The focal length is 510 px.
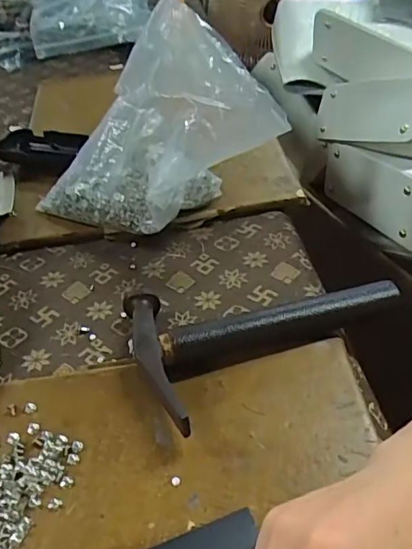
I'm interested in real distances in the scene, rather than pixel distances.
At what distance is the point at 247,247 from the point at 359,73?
0.438 m

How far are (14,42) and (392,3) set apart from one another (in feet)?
2.038

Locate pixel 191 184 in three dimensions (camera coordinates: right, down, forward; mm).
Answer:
(-14, -88, 501)

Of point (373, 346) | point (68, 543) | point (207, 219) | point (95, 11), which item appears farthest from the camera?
point (95, 11)

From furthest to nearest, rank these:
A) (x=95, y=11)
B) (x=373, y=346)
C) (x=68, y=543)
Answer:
(x=95, y=11) > (x=373, y=346) > (x=68, y=543)

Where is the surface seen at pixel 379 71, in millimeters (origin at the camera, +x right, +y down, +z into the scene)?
(242, -282, 717)

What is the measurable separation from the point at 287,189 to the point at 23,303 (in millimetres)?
280

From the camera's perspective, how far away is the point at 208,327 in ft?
1.238

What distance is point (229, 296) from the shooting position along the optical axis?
1.443 ft

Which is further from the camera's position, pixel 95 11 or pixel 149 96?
pixel 95 11

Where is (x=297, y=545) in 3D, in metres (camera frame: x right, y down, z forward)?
(0.039, 0.117, 0.215)

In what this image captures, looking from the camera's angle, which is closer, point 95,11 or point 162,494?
point 162,494

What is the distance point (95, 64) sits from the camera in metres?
0.863

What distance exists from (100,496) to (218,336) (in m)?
0.133

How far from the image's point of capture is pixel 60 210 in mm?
519

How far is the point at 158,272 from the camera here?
47.0cm

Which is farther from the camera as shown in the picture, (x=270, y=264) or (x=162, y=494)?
(x=270, y=264)

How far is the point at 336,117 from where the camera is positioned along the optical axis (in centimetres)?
83.6

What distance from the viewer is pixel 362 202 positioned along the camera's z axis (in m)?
0.733

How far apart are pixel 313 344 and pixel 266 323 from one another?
0.040 m

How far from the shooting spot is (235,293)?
1.449 ft

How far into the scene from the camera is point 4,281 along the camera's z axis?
1.572 feet

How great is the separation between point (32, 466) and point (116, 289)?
0.176 m
